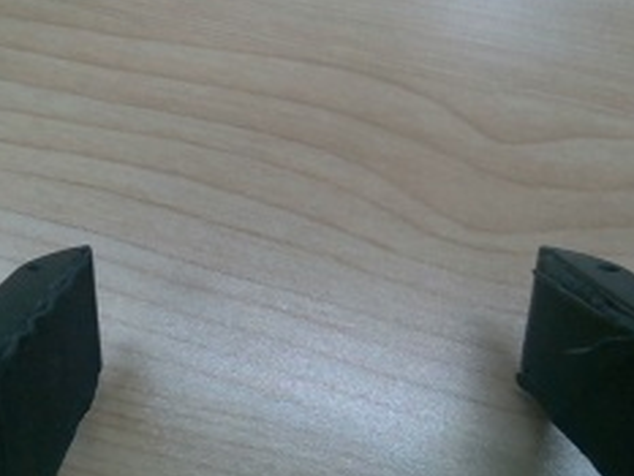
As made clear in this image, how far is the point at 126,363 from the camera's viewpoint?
0.342 feet

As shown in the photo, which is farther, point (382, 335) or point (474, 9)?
point (474, 9)

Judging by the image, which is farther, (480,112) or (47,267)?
(480,112)

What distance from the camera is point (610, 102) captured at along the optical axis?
0.143 m

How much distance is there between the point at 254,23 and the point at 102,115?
47 millimetres

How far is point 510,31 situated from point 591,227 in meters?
0.058

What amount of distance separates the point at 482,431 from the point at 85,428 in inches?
2.67

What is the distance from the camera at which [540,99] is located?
14.3cm

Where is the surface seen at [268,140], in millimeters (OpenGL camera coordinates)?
(-11, 22, -133)

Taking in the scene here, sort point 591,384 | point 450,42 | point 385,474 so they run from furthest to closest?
point 450,42, point 385,474, point 591,384

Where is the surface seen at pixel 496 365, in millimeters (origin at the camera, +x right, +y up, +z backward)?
(32, -23, -109)

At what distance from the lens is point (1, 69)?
0.141 meters

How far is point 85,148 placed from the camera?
0.129 meters

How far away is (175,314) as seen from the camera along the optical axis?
0.361ft

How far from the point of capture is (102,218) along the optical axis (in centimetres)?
12.0

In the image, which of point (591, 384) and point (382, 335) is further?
point (382, 335)

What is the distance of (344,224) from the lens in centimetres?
12.2

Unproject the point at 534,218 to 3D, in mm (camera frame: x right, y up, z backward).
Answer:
(44, 4, -125)

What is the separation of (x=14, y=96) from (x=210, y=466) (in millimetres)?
99

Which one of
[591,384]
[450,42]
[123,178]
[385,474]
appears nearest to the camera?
[591,384]

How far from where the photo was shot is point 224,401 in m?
0.102

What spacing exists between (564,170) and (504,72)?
3.0 cm

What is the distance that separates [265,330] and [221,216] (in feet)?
0.089
